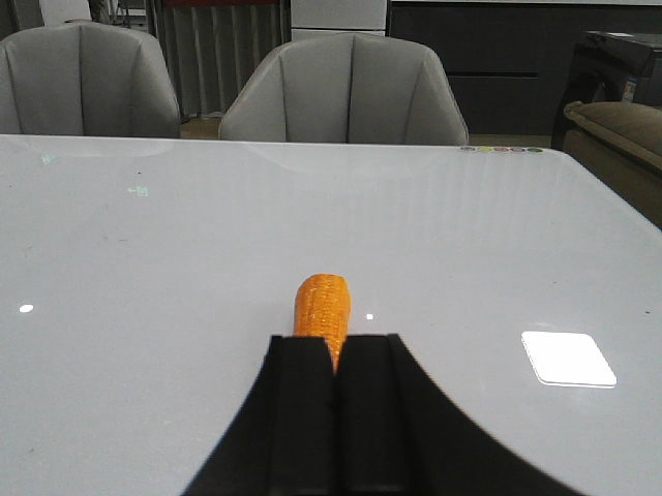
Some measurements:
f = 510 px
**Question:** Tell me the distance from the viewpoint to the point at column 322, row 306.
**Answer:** 371 mm, roughly.

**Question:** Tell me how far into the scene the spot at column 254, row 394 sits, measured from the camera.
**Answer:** The camera is 98 mm from the spot at column 254, row 394.

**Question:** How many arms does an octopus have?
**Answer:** An octopus has eight arms.

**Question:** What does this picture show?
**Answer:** It shows a dark gripper reaching over a light table toward an orange object, with grey chairs in the background.

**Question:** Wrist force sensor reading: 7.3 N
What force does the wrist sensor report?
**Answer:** 7.3 N

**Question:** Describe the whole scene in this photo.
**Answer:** A pale tabletop fills most of the view, with a rounded orange object near the middle, partly hidden by the dark gripper in front of it. A small white rectangle with a dark outline lies on the right side of the table. Grey padded chairs stand along the far edge, with darker furniture behind them.

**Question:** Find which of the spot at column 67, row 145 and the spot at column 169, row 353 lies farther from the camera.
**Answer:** The spot at column 67, row 145 is further away.

